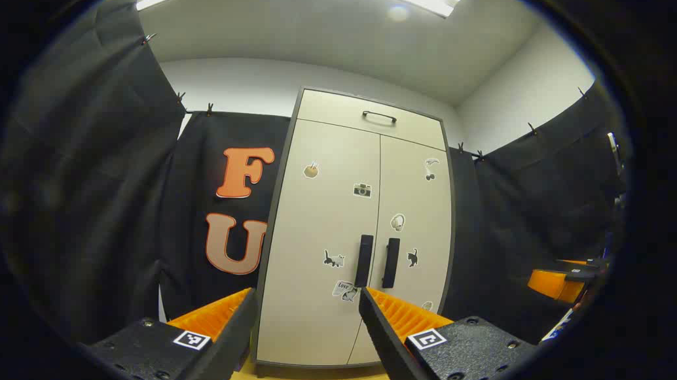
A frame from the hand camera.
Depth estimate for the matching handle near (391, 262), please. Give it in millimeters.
470 millimeters.
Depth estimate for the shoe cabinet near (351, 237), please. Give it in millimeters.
505 millimeters.
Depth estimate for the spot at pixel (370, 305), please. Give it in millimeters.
123 millimeters.
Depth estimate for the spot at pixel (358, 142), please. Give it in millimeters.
594 millimeters.
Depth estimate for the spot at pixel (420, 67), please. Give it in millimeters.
1954 millimeters.
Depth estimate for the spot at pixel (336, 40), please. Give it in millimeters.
1729 millimeters.
